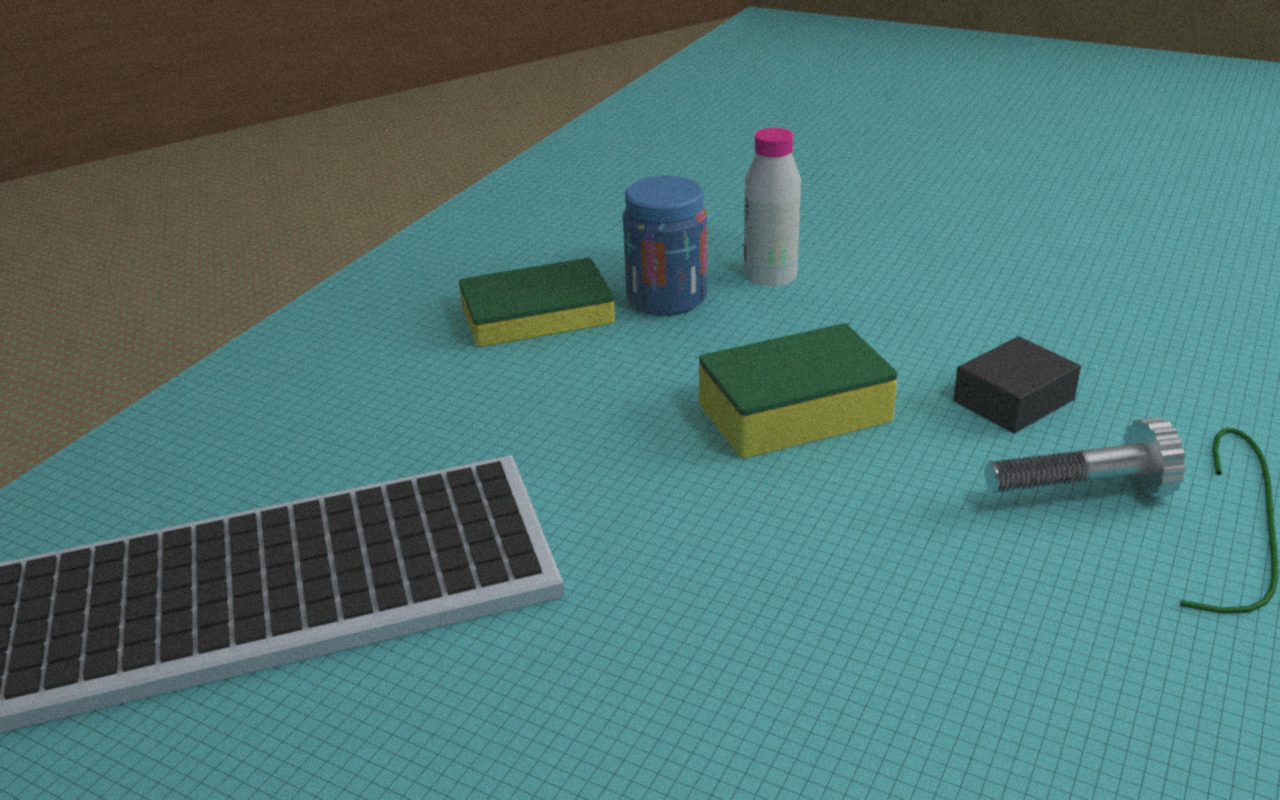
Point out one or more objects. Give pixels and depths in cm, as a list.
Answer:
- bottle [772,210]: 95.2 cm
- box [1016,384]: 80.0 cm

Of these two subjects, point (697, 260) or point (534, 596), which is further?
point (697, 260)

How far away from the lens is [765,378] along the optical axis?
0.797 metres

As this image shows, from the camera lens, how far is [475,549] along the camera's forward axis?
2.286ft

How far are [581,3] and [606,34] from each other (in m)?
0.157

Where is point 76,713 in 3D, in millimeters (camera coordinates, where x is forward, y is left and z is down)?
(621, 290, 161)

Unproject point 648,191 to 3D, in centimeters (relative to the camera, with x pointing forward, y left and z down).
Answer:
(92.2, -0.7, -15.9)

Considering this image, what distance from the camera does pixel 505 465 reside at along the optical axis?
77.0 cm

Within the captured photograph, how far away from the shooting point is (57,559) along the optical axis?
0.707 meters

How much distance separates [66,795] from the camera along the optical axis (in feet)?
1.905

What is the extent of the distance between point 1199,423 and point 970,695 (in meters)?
0.312

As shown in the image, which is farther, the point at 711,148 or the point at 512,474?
the point at 711,148

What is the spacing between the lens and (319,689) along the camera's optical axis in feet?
2.075

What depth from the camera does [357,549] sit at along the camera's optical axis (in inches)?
27.58

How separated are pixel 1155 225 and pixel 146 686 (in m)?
0.883

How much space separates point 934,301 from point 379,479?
0.458m

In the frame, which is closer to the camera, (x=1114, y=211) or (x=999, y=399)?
(x=999, y=399)

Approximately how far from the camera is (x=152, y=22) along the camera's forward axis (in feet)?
11.330
